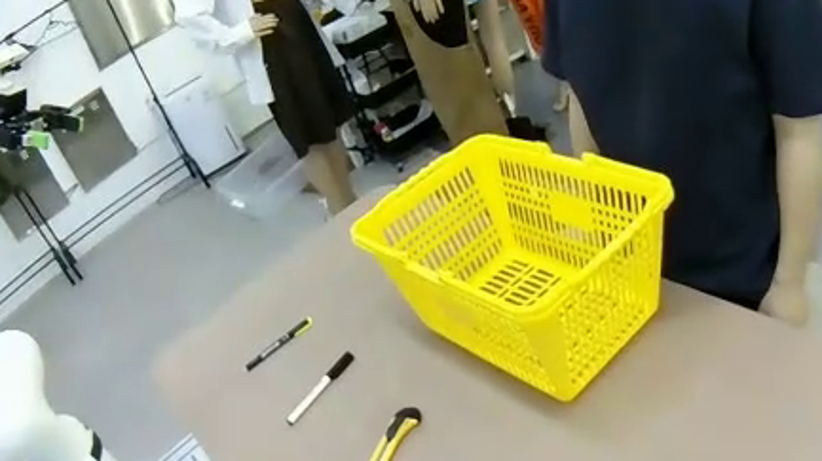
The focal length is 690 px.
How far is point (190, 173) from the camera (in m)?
4.298
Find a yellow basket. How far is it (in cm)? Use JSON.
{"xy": [519, 247], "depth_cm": 103.6}
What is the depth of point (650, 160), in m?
0.963
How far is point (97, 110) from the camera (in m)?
3.732
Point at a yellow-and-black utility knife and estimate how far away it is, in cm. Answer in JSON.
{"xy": [409, 418], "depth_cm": 84.7}
